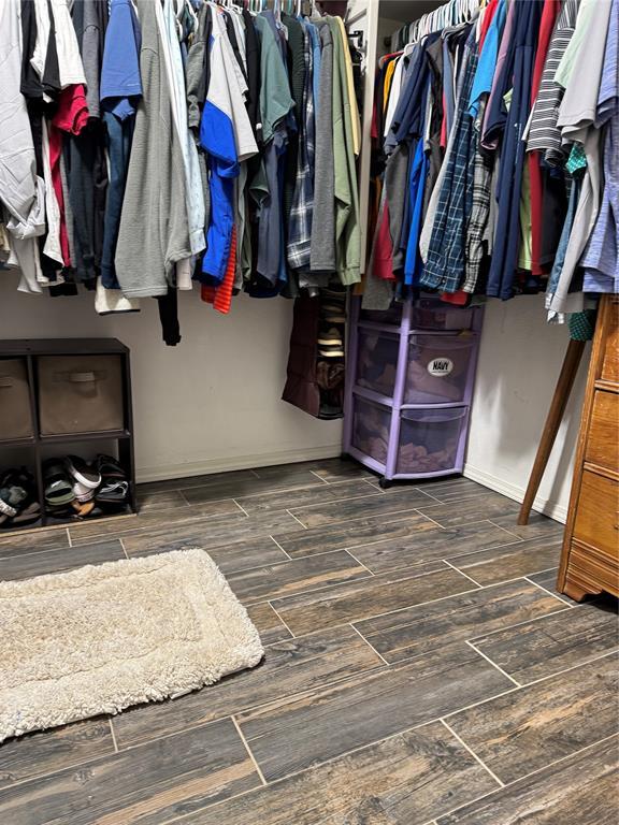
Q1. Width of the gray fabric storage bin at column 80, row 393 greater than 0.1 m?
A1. yes

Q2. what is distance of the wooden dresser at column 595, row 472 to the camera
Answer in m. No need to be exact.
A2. about 1.9 m

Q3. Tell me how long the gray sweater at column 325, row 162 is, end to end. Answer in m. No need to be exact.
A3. about 0.7 m

